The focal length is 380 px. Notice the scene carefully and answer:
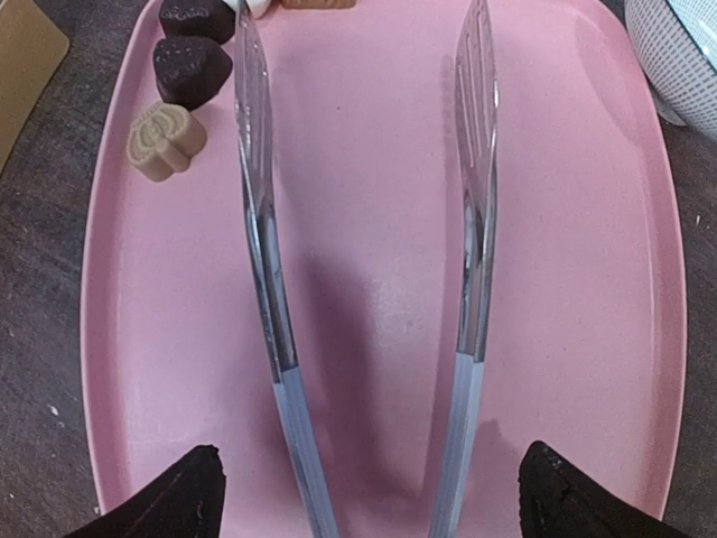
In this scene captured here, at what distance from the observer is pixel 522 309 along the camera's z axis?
0.121 metres

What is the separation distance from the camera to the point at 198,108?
12.5 cm

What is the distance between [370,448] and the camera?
114 mm

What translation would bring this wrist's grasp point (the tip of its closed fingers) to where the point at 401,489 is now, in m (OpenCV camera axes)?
(0.011, 0.020, 0.021)

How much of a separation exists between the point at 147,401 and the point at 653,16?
0.232 metres

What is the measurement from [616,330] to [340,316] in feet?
0.339

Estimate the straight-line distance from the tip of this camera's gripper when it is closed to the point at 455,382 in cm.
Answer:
4.1

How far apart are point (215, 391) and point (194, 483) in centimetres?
4.1

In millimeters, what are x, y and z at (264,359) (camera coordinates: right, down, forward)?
(-32, 30, 116)

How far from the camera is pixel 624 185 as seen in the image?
0.127m

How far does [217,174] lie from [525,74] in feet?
0.412

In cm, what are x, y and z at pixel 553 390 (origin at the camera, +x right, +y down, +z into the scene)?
(6.7, 4.4, 11.8)

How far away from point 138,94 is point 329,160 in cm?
8.4

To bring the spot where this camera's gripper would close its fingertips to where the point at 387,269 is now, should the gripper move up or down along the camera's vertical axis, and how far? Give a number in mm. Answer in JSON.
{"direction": "up", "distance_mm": 54}

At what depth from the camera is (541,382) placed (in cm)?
11.8

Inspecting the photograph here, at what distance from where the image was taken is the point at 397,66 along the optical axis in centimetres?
13.0

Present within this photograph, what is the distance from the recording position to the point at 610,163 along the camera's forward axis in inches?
5.05

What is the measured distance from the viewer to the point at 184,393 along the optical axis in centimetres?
11.4

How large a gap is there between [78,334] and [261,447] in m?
0.083

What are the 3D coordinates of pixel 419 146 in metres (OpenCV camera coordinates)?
(0.019, -0.041, 0.126)

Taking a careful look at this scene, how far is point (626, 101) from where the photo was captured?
5.11 inches

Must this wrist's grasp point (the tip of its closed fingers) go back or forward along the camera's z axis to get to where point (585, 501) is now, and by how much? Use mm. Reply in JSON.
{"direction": "back", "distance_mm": 34}
